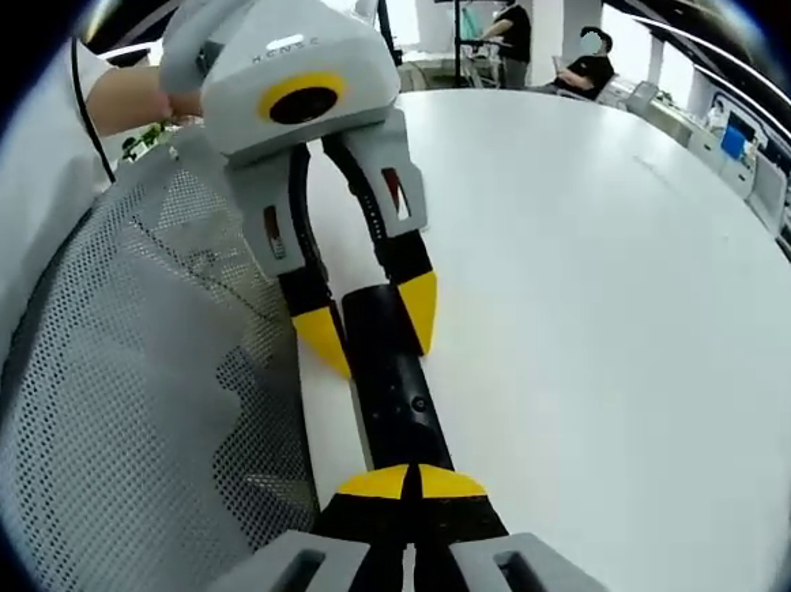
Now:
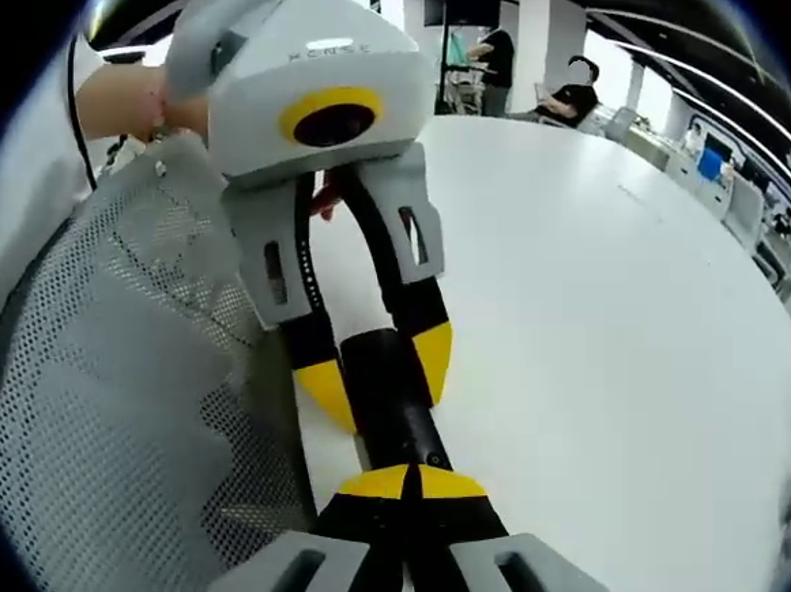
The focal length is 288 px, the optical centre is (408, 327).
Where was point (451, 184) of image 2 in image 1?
[459, 153]
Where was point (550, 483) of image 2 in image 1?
[545, 443]
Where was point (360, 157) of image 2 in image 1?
[339, 127]
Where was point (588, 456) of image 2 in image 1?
[587, 418]
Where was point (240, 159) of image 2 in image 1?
[231, 140]
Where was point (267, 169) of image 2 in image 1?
[258, 142]
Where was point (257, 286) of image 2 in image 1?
[258, 244]
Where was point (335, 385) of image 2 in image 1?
[329, 331]
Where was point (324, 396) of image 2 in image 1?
[321, 343]
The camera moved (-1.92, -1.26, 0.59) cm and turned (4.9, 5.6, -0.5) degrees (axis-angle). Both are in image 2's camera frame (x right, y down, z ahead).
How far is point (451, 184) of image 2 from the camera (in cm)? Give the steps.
In image 1: (459, 153)
Lens distortion: too large to triangulate
Estimated depth ≈ 33.1 cm
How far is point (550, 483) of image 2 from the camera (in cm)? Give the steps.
In image 1: (545, 443)
Lens distortion: too large to triangulate
Estimated depth ≈ 13.1 cm
